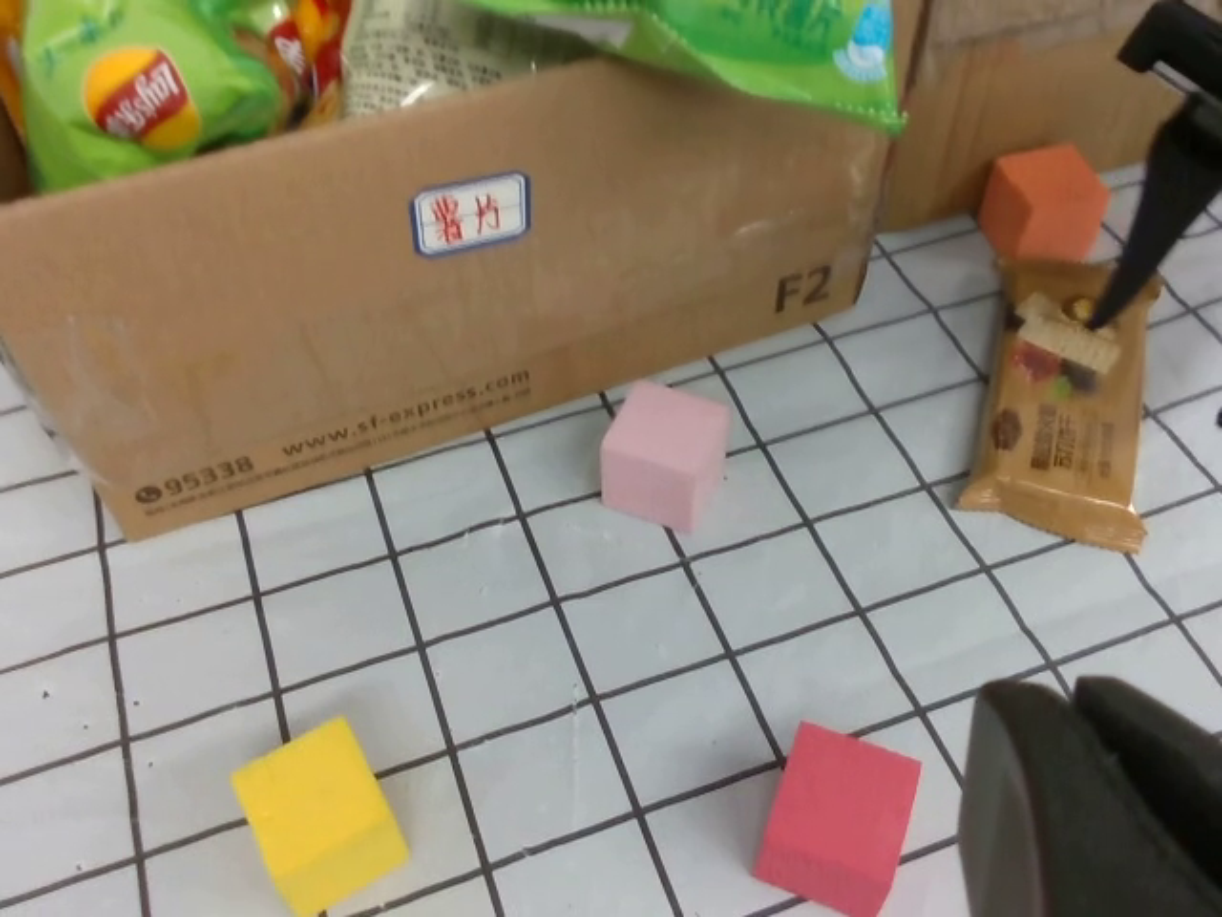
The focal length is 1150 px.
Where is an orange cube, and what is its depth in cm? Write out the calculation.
Location: (1041, 201)
Edge pixels: (982, 199), (1108, 203)
Size in pixels = √((1108 − 982)² + (203 − 199)²) = 126 px
Physical size ≈ 5.2 cm
Depth = focal length × physical size / size in pixels = 1150 × 5.2 / 126 = 47.5 cm
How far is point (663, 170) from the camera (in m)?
0.38
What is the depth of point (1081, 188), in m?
0.48
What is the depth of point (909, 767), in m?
0.33
